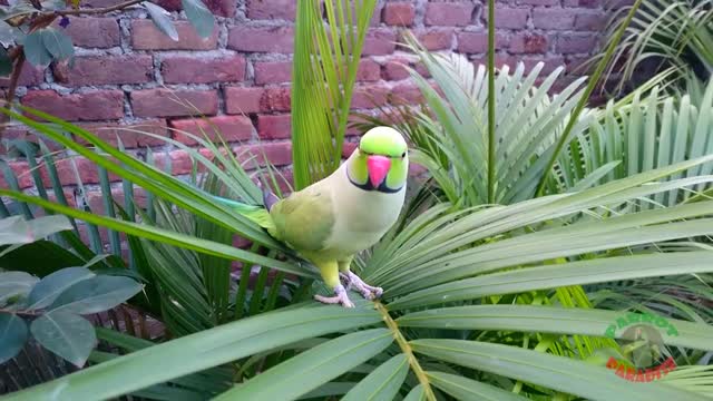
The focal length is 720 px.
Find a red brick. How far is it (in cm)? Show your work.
Position in the image: (78, 104)
Edge pixels: (21, 101), (123, 107)
Size in pixels = √((123 - 21)² + (107 - 101)²) = 102 px
Actual size ≈ 20.7 cm
Distance = focal length · actual size / size in pixels = 720 · 20.7 / 102 = 146.1 cm
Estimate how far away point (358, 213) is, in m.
0.85
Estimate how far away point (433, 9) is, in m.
2.01
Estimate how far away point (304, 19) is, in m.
1.03
